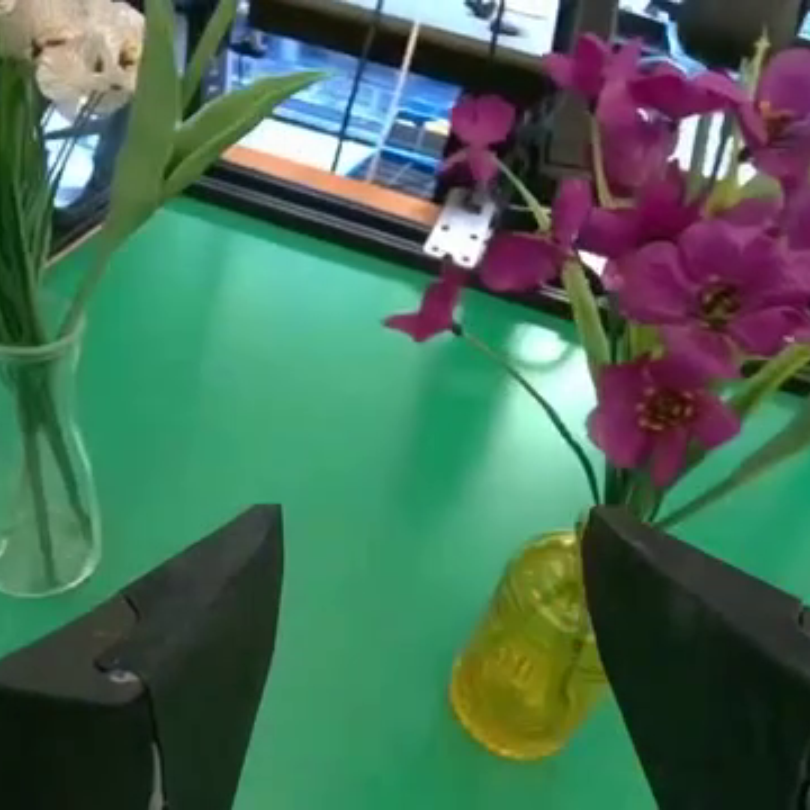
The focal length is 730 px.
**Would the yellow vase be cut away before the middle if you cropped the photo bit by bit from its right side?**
Yes

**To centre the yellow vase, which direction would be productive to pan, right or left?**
Right

